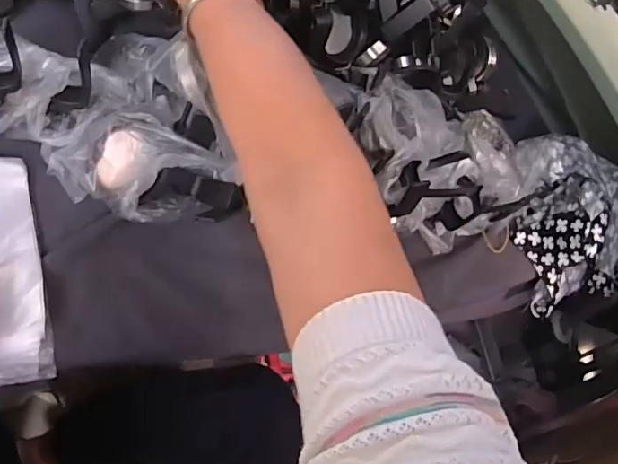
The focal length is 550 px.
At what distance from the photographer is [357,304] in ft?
0.791

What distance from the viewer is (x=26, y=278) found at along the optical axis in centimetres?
38.5

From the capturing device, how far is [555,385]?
104.0cm

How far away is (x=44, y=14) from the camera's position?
52.3 centimetres

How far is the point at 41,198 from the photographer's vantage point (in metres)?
0.427

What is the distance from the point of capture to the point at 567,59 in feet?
2.236

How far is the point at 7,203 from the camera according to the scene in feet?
1.319

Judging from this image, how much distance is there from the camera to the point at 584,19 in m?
0.665
